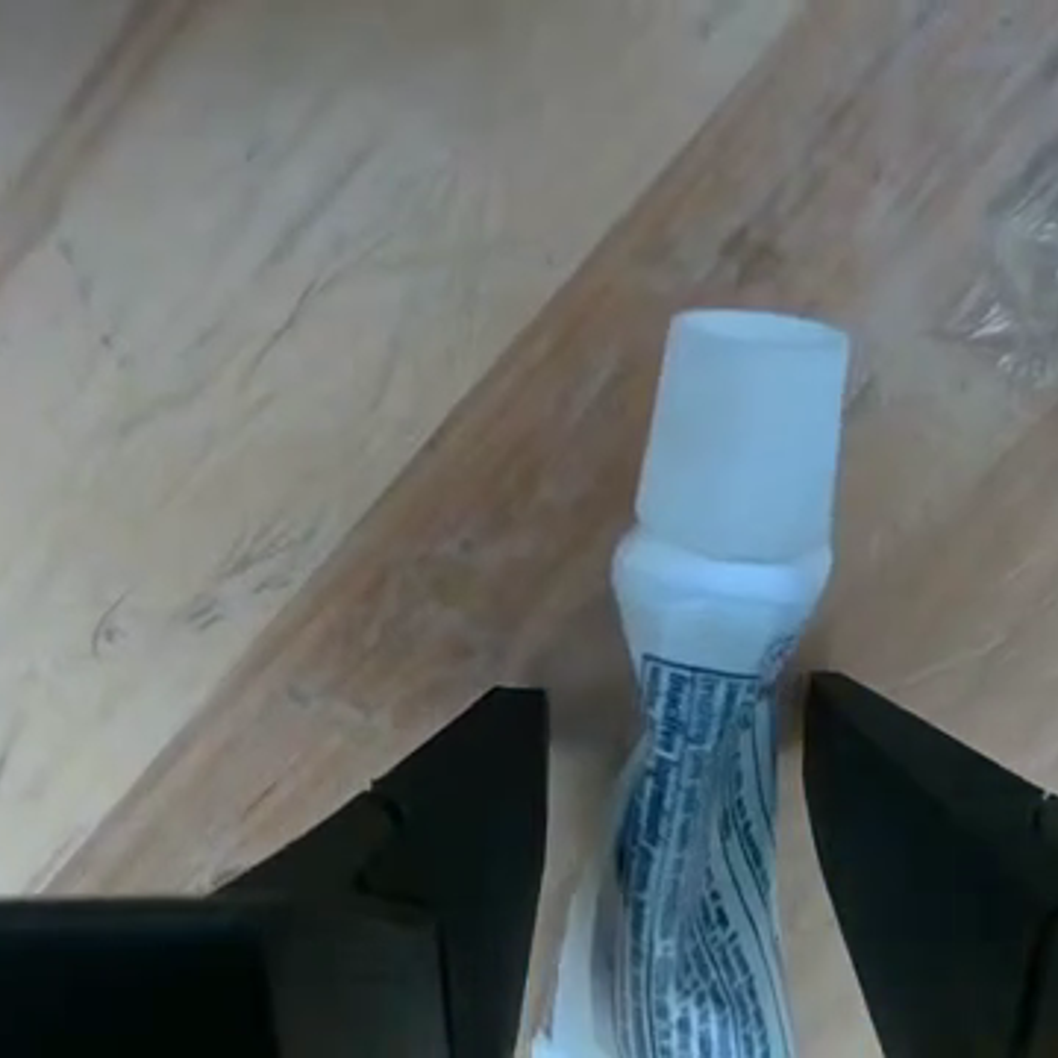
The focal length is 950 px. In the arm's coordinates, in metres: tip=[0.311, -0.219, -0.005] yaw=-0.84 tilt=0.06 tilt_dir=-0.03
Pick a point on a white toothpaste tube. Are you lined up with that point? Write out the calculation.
White toothpaste tube: at (671, 974)
Where the gripper would land: (671, 703)
Gap right in the picture ≈ -0.002 m
Gap up in the picture ≈ -0.020 m
Picture right, in the arm's axes = (cos(yaw), sin(yaw)) = (cos(-0.84), sin(-0.84)) = (0.667, -0.745)
Picture up, in the arm's axes = (-sin(yaw), cos(yaw)) = (0.745, 0.667)
Move = gap right × picture right + gap up × picture up = -0.002 × (0.667, -0.745) + (-0.020) × (0.745, 0.667) = (-0.016, -0.012) m
New position = tip + move = (0.311, -0.219) + (-0.016, -0.012) = (0.295, -0.231) m
Distance to move = √((-0.016)² + (-0.012)²) = 0.02000 m
Lined up (within 0.02 m)? 0.02000 ≥ 0.02, so no
